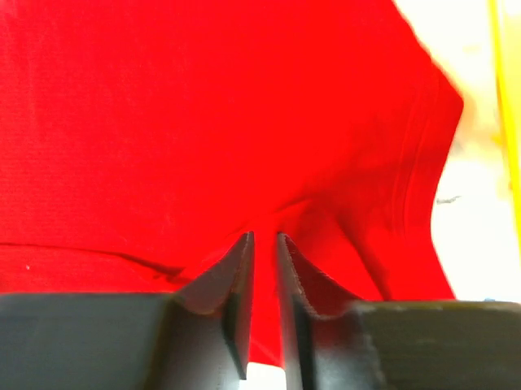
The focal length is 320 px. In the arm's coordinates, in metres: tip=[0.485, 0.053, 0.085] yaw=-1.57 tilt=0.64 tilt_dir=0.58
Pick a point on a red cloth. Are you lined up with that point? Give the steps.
Red cloth: at (171, 127)
Spot straight below the gripper: (305, 194)
Offset right in the picture ≈ -0.099 m
Offset up in the picture ≈ 0.038 m
Picture right, in the arm's axes = (cos(yaw), sin(yaw)) = (cos(-1.57), sin(-1.57)) = (0.001, -1.000)
Picture up, in the arm's axes = (-sin(yaw), cos(yaw)) = (1.000, 0.001)
Move = offset right × picture right + offset up × picture up = -0.099 × (0.001, -1.000) + 0.038 × (1.000, 0.001) = (0.038, 0.099) m
New position = tip + move = (0.485, 0.053) + (0.038, 0.099) = (0.523, 0.152) m
Distance to move = √(0.038² + 0.099²) = 0.106 m
Lined up (within 0.02 m)? 0.106 ≥ 0.02, so no
